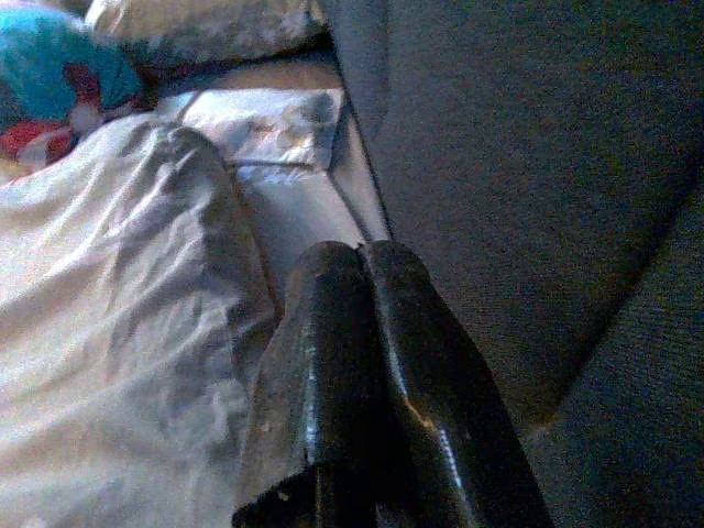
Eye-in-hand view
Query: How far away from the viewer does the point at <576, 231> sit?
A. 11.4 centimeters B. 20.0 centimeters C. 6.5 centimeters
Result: A. 11.4 centimeters
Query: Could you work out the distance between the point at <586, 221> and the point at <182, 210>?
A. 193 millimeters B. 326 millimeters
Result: B. 326 millimeters
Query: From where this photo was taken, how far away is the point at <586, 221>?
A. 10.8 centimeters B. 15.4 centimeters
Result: A. 10.8 centimeters
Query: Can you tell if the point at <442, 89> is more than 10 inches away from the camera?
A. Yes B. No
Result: B. No
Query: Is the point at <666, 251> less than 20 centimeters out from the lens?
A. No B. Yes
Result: B. Yes
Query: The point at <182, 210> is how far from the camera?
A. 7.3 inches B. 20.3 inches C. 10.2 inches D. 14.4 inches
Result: D. 14.4 inches
